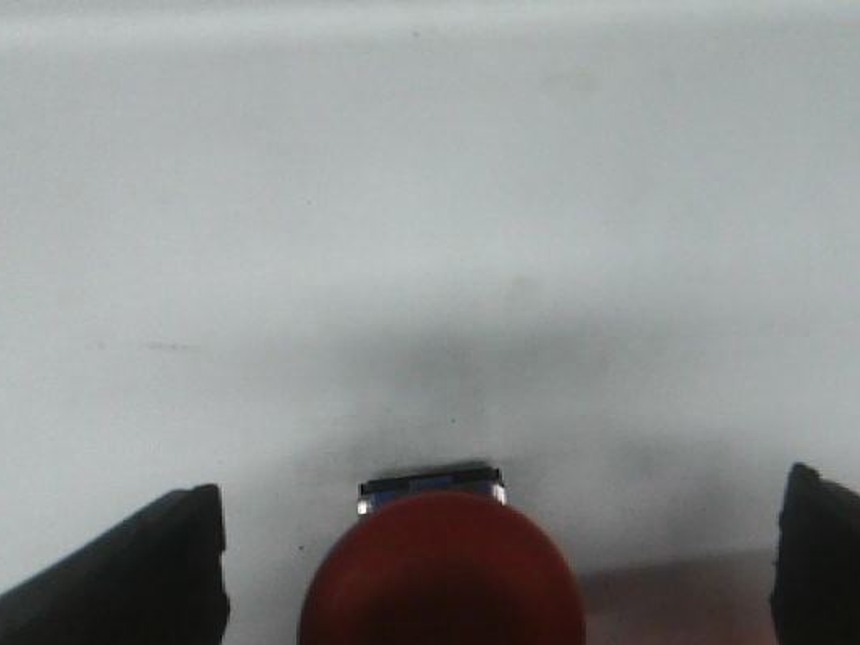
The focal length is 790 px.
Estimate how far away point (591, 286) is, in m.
0.194
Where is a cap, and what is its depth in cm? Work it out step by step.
Pixel: (442, 634)
Endpoints: (298, 622), (585, 622)
Apparent span = 585 - 298 = 287 px
True span ≈ 4.2 cm
Distance from the camera = focal length × true span / apparent span = 790 × 4.2 / 287 = 11.6 cm
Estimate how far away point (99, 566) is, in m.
0.078
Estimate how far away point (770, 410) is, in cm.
19.5
